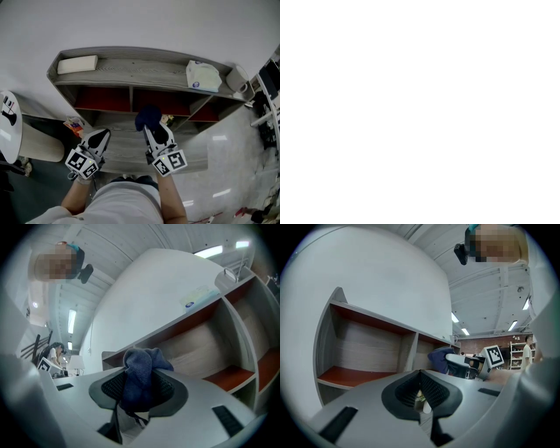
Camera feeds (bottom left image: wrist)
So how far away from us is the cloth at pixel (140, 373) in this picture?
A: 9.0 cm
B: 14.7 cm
A: 9.0 cm
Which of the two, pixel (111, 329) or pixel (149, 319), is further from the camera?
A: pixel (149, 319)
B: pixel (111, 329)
B: pixel (111, 329)
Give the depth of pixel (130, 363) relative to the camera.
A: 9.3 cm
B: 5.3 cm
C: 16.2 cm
A: 9.3 cm
